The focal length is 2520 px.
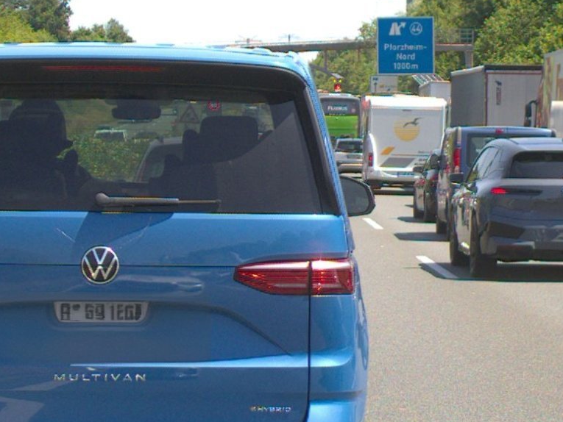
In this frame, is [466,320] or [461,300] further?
[461,300]

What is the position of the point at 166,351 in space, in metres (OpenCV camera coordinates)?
(-0.39, 0.48, 8.62)

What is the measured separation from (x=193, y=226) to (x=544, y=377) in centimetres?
878

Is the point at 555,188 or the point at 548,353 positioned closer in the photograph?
the point at 548,353

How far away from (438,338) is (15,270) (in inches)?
474

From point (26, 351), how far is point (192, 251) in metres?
0.66

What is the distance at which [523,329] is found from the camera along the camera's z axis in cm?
2141

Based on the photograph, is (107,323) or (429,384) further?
(429,384)

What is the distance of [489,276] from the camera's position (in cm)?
2997

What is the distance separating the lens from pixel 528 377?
17.0m

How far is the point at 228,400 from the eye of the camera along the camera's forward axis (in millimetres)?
8592

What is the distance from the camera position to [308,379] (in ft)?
28.2

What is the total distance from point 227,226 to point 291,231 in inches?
8.8

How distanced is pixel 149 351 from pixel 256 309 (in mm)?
399

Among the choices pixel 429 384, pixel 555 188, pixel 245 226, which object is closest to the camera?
pixel 245 226

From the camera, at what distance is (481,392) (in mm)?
15859

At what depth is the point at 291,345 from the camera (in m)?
8.60

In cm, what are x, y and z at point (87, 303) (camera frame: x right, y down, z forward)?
(-66, 31, 856)

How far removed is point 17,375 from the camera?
855 cm

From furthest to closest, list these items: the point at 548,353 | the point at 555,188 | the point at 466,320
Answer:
the point at 555,188
the point at 466,320
the point at 548,353

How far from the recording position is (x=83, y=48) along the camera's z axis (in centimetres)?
934

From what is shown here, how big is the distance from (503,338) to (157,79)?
12.1 m

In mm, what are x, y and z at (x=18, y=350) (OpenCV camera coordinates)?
(-899, 472, 8594)
